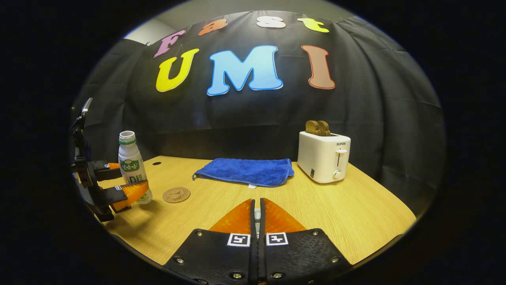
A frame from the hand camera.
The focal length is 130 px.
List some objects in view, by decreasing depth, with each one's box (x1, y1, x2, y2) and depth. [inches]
- colorful letter cutout: [156, 49, 199, 92]; 20.2 in
- colorful letter cutout: [207, 46, 283, 96]; 18.7 in
- colorful letter cutout: [301, 45, 335, 89]; 18.7 in
- blue towel: [192, 158, 294, 187]; 16.2 in
- white toaster: [297, 131, 351, 183]; 13.0 in
- round cork coaster: [163, 187, 191, 203]; 12.0 in

